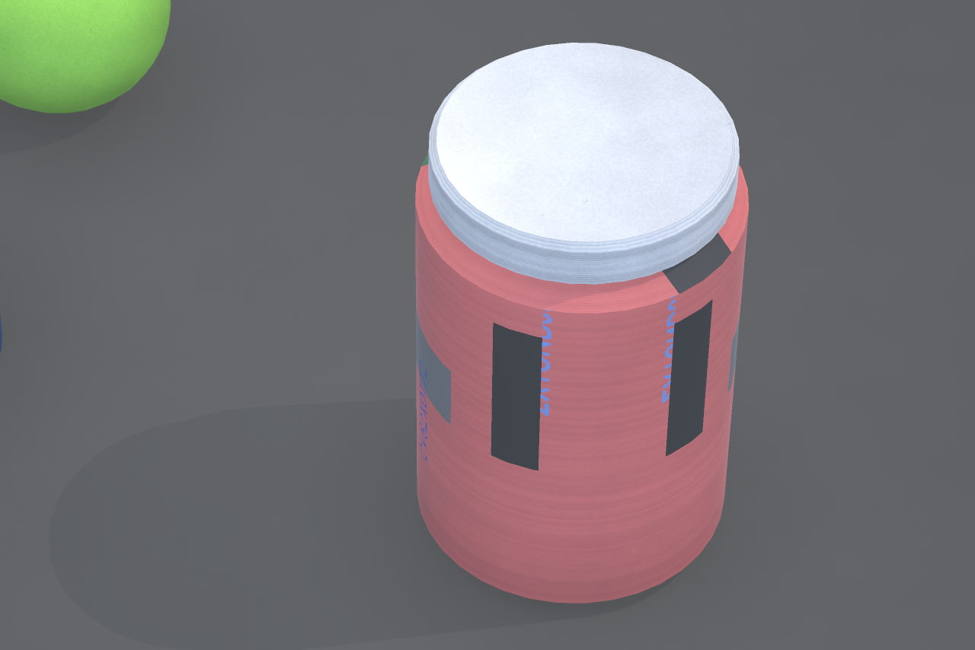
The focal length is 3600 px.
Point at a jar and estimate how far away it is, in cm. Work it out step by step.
Position in the image: (577, 320)
Opposite edges: (581, 43), (581, 603)
Apparent size = 603 - 43 = 560 px
Real size ≈ 15.6 cm
Depth = focal length × real size / apparent size = 3600 × 15.6 / 560 = 100.3 cm
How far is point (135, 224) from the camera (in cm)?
111.1
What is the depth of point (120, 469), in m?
1.039
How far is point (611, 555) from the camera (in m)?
0.984
